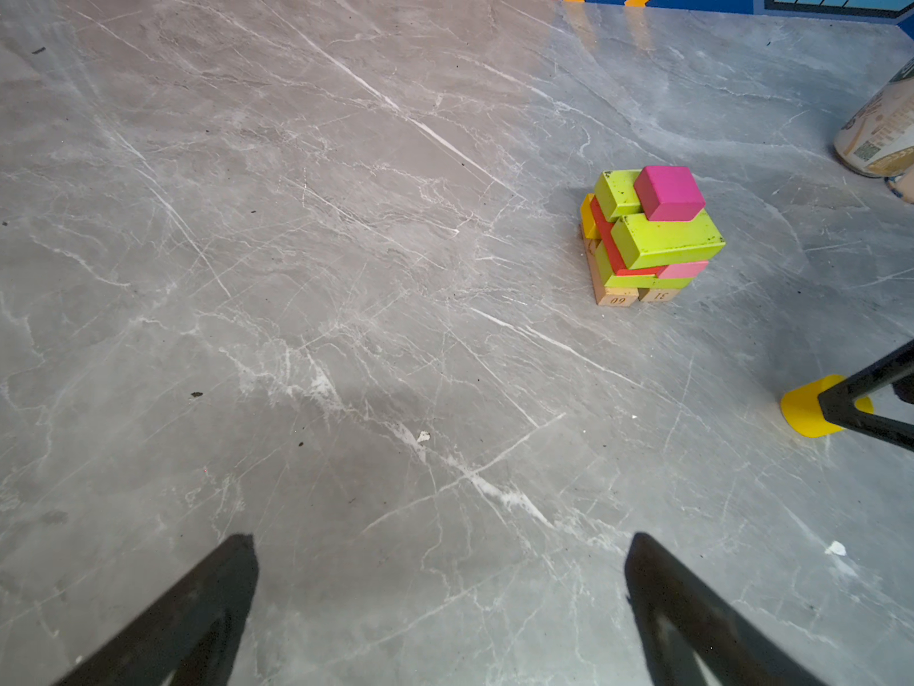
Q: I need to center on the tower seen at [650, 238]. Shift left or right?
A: right
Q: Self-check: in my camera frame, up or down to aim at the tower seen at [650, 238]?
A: up
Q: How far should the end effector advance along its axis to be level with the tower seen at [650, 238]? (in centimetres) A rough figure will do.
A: 17
